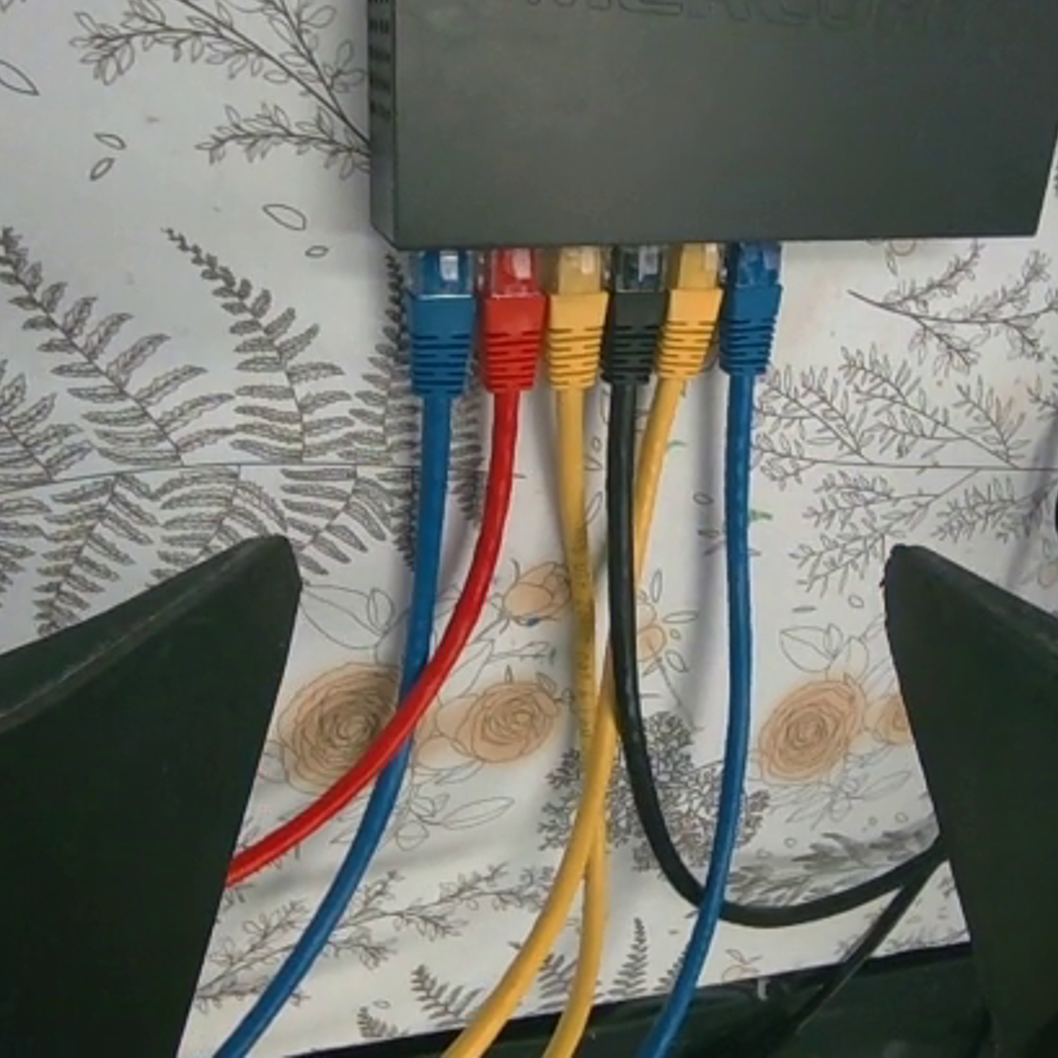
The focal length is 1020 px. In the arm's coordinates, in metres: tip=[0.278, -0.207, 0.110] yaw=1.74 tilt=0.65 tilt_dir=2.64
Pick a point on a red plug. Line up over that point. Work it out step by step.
Red plug: at (508, 293)
Where the gripper would land: (432, 407)
Gap right in the picture: about 0.016 m
Gap up in the picture: about 0.024 m
Picture right, in the arm's axes = (cos(yaw), sin(yaw)) = (cos(1.74), sin(1.74)) = (-0.168, 0.986)
Picture up, in the arm's axes = (-sin(yaw), cos(yaw)) = (-0.986, -0.168)
Move = gap right * picture right + gap up * picture up = 0.016 * (-0.168, 0.986) + 0.024 * (-0.986, -0.168) = (-0.026, 0.012) m
Target = tip + move = (0.278, -0.207) + (-0.026, 0.012) = (0.252, -0.195) m
Length of the move = sqrt((-0.026)^2 + 0.012^2) = 0.029 m
Already lined up (within 0.02 m)? 0.029 >= 0.02, so no
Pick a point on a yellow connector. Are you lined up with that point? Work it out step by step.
Yellow connector: at (578, 301)
Where the gripper would land: (432, 407)
Gap right in the picture: about 0.032 m
Gap up in the picture: about 0.021 m
Picture right, in the arm's axes = (cos(yaw), sin(yaw)) = (cos(1.74), sin(1.74)) = (-0.168, 0.986)
Picture up, in the arm's axes = (-sin(yaw), cos(yaw)) = (-0.986, -0.168)
Move = gap right * picture right + gap up * picture up = 0.032 * (-0.168, 0.986) + 0.021 * (-0.986, -0.168) = (-0.026, 0.028) m
Target = tip + move = (0.278, -0.207) + (-0.026, 0.028) = (0.252, -0.179) m
Length of the move = sqrt((-0.026)^2 + 0.028^2) = 0.038 m
Lined up (within 0.02 m)? 0.038 >= 0.02, so no
